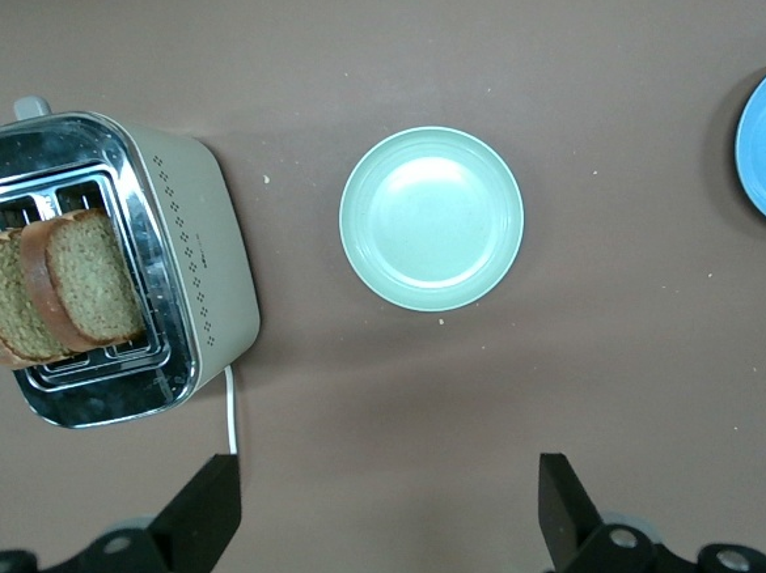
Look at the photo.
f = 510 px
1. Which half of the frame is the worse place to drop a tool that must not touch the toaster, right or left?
left
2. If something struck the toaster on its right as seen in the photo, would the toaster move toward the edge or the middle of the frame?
the edge
